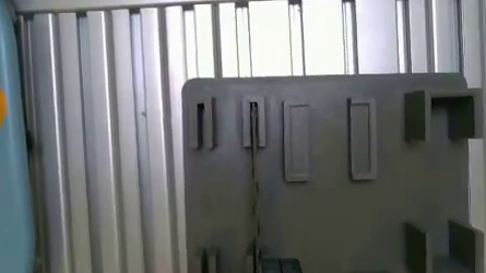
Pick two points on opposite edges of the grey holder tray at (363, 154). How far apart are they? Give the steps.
True size ≈ 20.6 cm
Edge pixels: (185, 202), (466, 200)
Size in the image = √((466 − 185)² + (202 − 200)²) = 281 px
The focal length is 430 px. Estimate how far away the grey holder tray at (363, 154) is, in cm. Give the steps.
Distance = focal length × true size / size in the image = 430 × 20.6 / 281 = 31.5 cm
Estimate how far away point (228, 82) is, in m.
0.31
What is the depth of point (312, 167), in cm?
31.2
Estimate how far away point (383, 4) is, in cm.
31.7
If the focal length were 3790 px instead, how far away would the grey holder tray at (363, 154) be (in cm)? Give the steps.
Distance = focal length × true size / size in the image = 3790 × 20.6 / 281 = 277.8 cm
